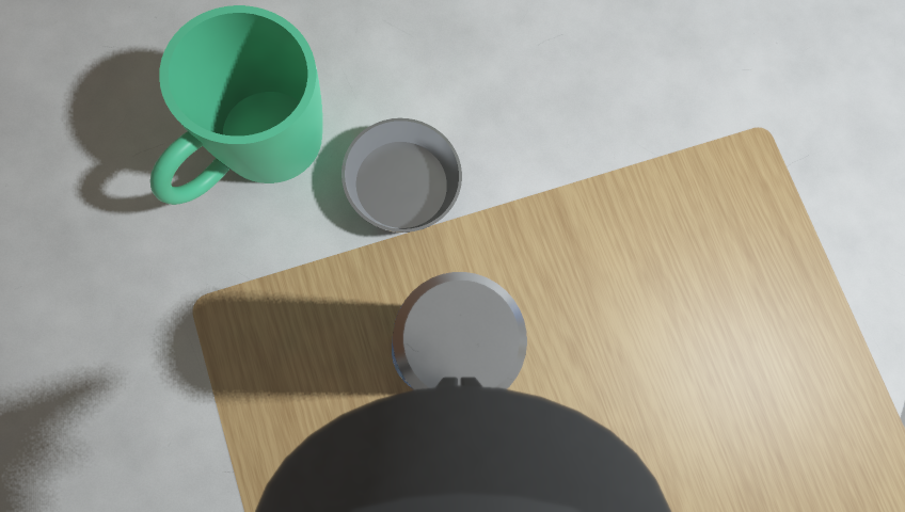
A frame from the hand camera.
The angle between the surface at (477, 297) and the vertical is 90 deg.
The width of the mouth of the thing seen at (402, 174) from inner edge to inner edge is 69 millimetres.
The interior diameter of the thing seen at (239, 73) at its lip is 69 millimetres.
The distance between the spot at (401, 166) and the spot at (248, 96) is 109 millimetres.
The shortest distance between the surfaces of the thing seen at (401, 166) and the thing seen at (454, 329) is 44 millimetres.
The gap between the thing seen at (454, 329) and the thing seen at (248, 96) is 108 millimetres.
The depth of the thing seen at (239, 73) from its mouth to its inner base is 75 millimetres.
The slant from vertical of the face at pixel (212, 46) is 2 deg.
